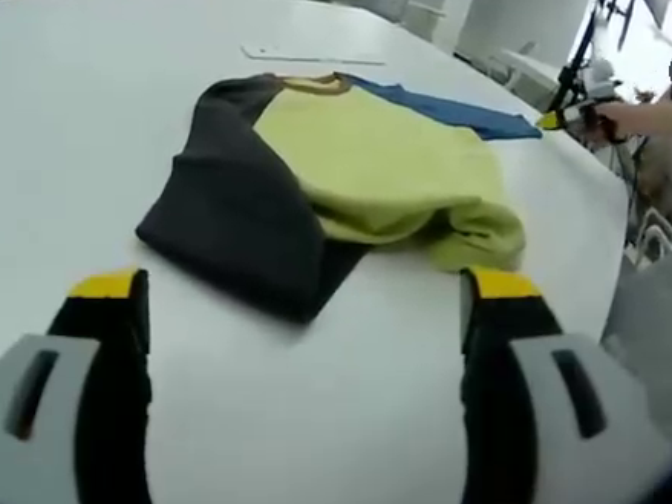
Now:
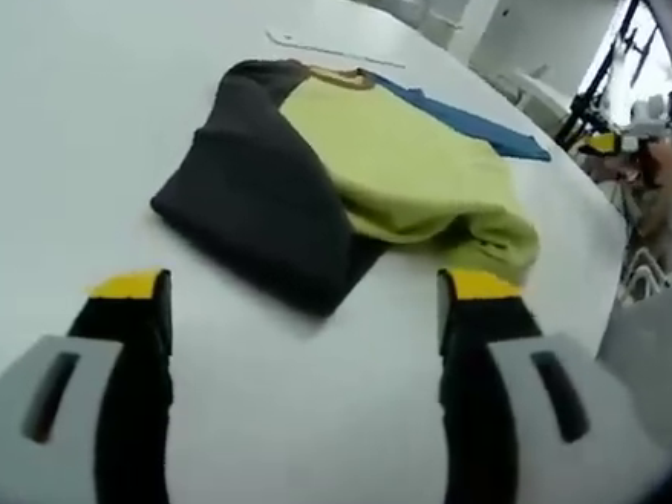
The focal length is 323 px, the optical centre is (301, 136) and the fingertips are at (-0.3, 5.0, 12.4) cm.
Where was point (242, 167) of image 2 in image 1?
[217, 189]
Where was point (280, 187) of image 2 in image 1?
[253, 204]
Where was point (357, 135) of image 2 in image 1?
[332, 141]
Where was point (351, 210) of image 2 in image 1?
[325, 217]
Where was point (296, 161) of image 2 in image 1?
[269, 177]
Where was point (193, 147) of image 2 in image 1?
[172, 174]
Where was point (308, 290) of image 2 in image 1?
[287, 300]
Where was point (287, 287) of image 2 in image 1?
[265, 299]
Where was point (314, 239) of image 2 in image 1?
[286, 251]
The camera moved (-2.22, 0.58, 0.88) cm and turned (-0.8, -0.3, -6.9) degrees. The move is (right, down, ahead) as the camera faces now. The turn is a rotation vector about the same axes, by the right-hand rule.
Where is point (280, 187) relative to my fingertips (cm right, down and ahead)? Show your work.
Match in image 1: (253, 204)
Lens distortion: small
With the camera's turn undone = (253, 204) rotated by (0.8, 0.3, 6.9) degrees = (247, 193)
Shift in x = 247 − 280 = -33 px
Pixels from centre = 247 − 301 = -54 px
Depth = (focal length × move right − pixels from centre × move ahead) / shift = (323 × (-2.22) − (-54) × 0.88) / (-33) = (-717.06 − (-47.52)) / (-33) = -669.54 / (-33) = 20.3 cm
Right of the camera = (x − centre x) × depth / focal length = (280 − 301) × 20.3 / 323 = -1.3 cm
Down from the camera = (y − centre y) × depth / focal length = (187 − 136) × 20.3 / 323 = 3.2 cm
Offset = (right, down, depth) − fingertips = (-1.3, 3.2, 20.3) − (-0.3, 5.0, 12.4) = (-1.0, -1.8, 7.9) cm
Would the fingertips close on that exact spot? no
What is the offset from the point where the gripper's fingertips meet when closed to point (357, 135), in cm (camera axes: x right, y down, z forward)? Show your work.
Match in image 1: (332, 141)
Lens distortion: small
With the camera's turn undone = (332, 141) rotated by (0.8, 0.3, 6.9) degrees = (333, 140)
Shift in x = 333 − 357 = -24 px
Pixels from centre = 333 − 301 = 32 px
Depth = (focal length × move right − pixels from centre × move ahead) / shift = (323 × (-2.22) − 32 × 0.88) / (-24) = (-717.06 − 28.16) / (-24) = -745.22 / (-24) = 31.1 cm
Right of the camera = (x − centre x) × depth / focal length = (357 − 301) × 31.1 / 323 = 5.4 cm
Down from the camera = (y − centre y) × depth / focal length = (135 − 136) × 31.1 / 323 = -0.1 cm
Offset = (right, down, depth) − fingertips = (5.4, -0.1, 31.1) − (-0.3, 5.0, 12.4) = (5.7, -5.1, 18.7) cm
Would the fingertips close on that exact spot? no
